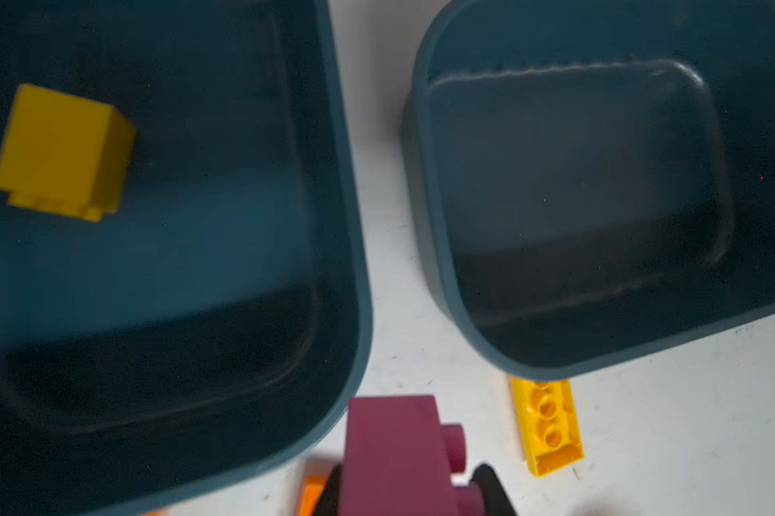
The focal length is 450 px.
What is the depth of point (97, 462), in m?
0.172
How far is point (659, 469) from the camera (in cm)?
28.2
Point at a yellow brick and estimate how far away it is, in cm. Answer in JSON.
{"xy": [68, 136], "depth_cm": 17.4}
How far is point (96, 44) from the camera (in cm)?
20.6
